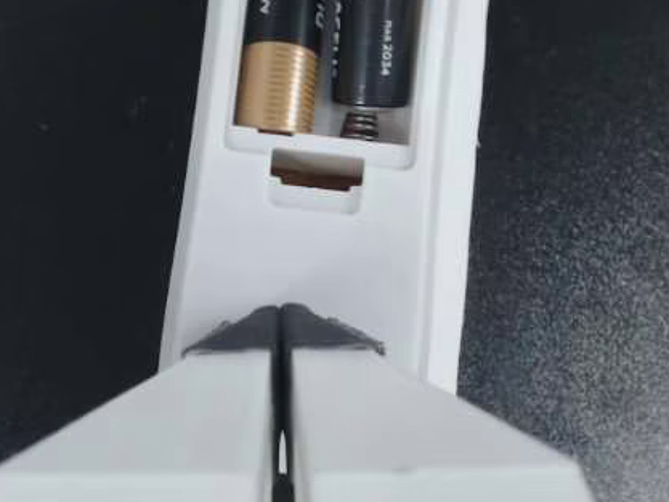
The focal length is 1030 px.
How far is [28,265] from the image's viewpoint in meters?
0.195

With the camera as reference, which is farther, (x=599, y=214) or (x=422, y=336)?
(x=599, y=214)

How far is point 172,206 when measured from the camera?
0.198 m

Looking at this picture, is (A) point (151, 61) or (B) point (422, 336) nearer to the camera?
(B) point (422, 336)

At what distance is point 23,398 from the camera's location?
0.192 m

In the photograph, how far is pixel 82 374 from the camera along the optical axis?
0.633 ft

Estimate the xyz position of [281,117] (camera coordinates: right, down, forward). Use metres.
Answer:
(-0.009, -0.023, 0.174)

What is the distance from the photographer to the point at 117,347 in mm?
194

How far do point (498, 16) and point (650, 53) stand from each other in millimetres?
31

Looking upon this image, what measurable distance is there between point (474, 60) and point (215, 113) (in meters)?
0.050

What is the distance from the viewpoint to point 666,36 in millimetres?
207

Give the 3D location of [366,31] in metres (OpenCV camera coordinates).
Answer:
(0.005, -0.037, 0.174)

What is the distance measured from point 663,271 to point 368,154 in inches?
2.67

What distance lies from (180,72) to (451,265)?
6.6cm

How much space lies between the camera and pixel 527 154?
0.203 meters

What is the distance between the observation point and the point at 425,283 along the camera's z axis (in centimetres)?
17.1

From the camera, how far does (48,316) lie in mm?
194

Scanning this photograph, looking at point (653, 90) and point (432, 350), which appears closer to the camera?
point (432, 350)

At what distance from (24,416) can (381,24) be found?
0.098 meters

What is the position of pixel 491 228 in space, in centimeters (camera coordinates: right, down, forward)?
(3.1, -0.4, 20.1)

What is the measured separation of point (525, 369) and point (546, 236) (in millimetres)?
26
